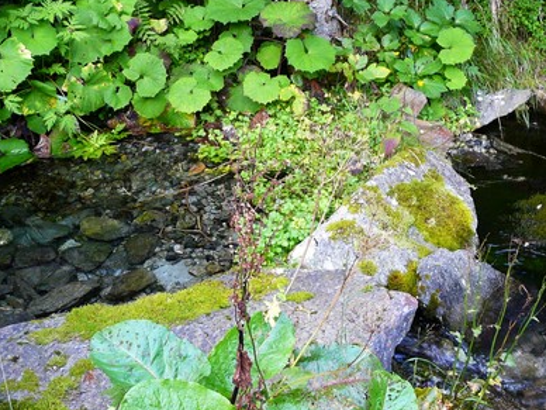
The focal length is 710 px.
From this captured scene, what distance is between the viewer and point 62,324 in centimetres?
367

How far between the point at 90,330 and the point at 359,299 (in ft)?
4.53

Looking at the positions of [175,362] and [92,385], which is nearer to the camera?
[175,362]

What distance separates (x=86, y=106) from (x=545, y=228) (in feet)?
13.0

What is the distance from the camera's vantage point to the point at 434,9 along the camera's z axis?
272 inches

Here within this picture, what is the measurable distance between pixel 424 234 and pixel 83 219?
2563 mm

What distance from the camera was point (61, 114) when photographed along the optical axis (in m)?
6.23

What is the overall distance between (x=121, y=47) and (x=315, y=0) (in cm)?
188

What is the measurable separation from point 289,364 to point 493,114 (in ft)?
16.9

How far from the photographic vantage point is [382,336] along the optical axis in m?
3.58

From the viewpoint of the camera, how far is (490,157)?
653cm

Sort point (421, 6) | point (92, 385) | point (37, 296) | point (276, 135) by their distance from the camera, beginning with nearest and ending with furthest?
point (92, 385), point (37, 296), point (276, 135), point (421, 6)

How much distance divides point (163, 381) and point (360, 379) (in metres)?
0.64

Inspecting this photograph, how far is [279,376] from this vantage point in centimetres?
243

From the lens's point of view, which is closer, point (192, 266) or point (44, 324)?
point (44, 324)

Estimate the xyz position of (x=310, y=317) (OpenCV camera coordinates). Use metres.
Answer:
(0.18, 0.56, 3.56)

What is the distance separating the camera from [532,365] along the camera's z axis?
4091 millimetres

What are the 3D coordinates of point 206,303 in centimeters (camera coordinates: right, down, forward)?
(-35, 51, 375)

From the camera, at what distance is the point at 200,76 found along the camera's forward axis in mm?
6452

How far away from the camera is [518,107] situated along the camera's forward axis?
7169mm

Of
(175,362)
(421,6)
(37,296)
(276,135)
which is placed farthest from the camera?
(421,6)

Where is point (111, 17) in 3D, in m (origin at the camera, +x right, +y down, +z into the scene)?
(-1.44, -1.67, 6.33)

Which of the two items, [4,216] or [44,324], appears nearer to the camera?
[44,324]
